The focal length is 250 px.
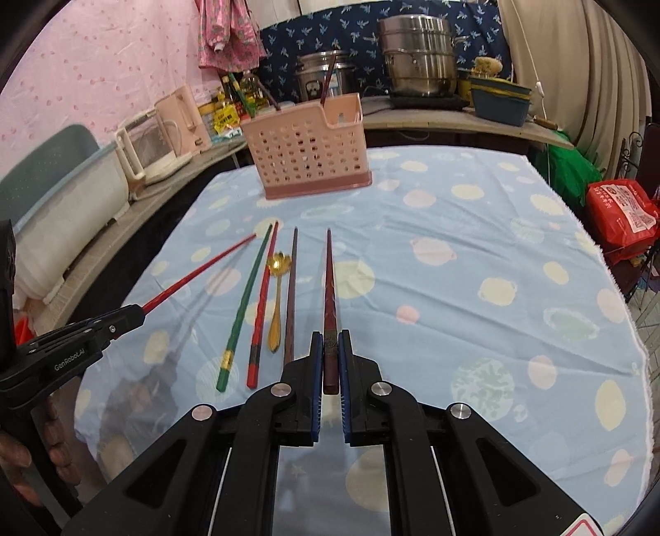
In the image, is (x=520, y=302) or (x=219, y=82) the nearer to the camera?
(x=520, y=302)

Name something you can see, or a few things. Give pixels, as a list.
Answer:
- slim maroon chopstick [329,285]

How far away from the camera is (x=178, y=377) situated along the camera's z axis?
20.3 centimetres

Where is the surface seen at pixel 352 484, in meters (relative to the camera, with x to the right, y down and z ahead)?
(0.013, 0.132, 0.124)

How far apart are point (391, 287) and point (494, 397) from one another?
0.135 meters

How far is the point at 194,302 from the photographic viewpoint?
27.4 centimetres

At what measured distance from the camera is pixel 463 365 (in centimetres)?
16.5

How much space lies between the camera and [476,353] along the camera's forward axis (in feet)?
0.552

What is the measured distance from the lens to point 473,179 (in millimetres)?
351

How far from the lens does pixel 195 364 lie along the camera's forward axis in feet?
0.695

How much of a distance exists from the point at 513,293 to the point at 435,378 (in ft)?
0.381

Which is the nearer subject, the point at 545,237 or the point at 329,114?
the point at 545,237

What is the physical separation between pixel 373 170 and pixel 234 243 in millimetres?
269

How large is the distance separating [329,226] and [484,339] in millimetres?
224

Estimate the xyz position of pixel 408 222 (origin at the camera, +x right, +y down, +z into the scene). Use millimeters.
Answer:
(93, -68, 298)

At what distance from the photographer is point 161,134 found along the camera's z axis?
556 mm

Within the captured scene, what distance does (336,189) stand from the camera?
1.282 feet

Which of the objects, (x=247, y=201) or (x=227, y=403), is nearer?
(x=227, y=403)
